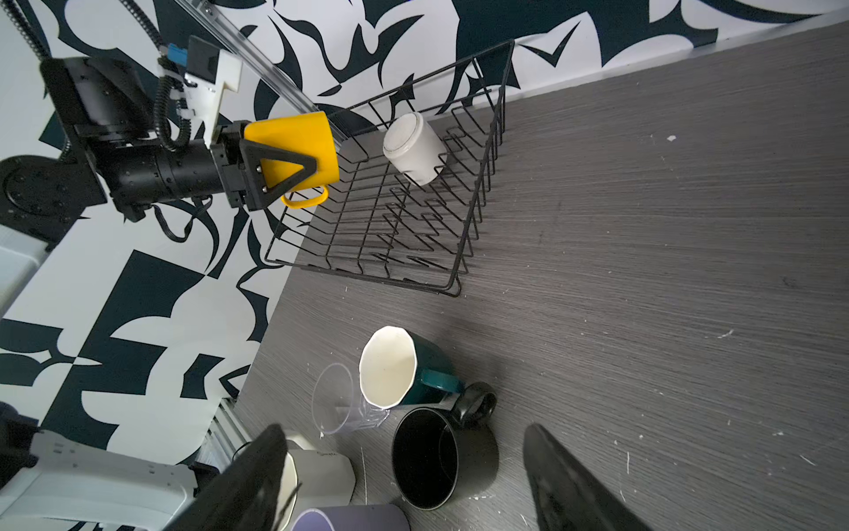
> Compute the x-y correction (tool frame, no approach) needed to point the gripper at the yellow mug seen at 294,137.
Options: right by 133 mm, up by 61 mm | right by 133 mm, down by 61 mm | left by 133 mm, down by 61 mm | left by 133 mm, up by 61 mm
left by 133 mm, up by 61 mm
> Can you tell me the distance from the gripper's fingers to the black mug seen at 431,459?
Options: 452 mm | 301 mm | 200 mm | 133 mm
301 mm
> how much further does the gripper need to advance to be level with the yellow mug seen at 294,137
Options: 439 mm | 299 mm
299 mm
